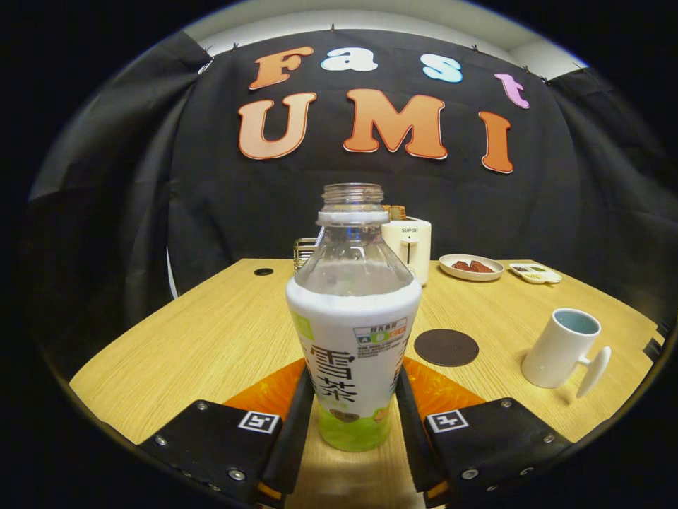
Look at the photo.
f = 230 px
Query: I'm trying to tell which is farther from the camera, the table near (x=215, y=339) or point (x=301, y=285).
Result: Looks like the table near (x=215, y=339).
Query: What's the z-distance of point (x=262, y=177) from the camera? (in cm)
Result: Depth: 71.9 cm.
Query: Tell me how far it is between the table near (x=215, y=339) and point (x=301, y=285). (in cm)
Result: Estimated: 27.5 cm.
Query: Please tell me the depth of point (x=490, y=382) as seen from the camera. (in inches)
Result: About 7.1 in.
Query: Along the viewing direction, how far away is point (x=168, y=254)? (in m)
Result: I'd say 0.752 m.
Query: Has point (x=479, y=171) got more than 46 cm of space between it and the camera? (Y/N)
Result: Y
